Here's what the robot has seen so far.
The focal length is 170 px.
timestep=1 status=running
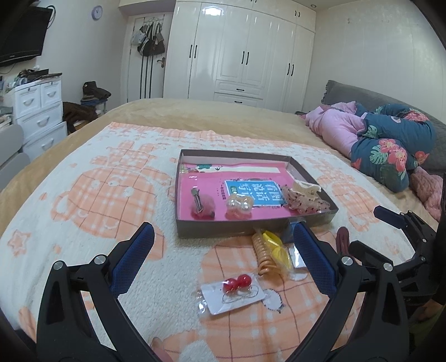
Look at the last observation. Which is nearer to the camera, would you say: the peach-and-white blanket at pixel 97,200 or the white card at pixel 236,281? white card
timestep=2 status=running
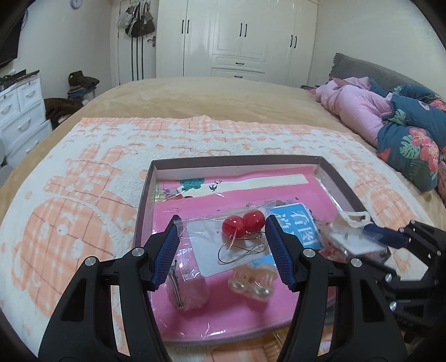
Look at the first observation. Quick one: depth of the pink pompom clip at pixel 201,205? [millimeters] 263
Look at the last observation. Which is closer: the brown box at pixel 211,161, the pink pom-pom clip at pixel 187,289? pink pom-pom clip
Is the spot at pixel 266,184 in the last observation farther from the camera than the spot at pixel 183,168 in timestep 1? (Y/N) N
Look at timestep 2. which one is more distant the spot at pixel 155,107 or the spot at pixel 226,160 spot at pixel 155,107
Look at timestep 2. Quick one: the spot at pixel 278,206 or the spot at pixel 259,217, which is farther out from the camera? spot at pixel 278,206
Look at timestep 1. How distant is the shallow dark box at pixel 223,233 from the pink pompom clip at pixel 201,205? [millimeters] 55
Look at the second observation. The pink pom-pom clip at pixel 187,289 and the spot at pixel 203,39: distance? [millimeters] 2598
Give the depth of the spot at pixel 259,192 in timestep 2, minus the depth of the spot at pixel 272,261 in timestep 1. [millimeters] 61
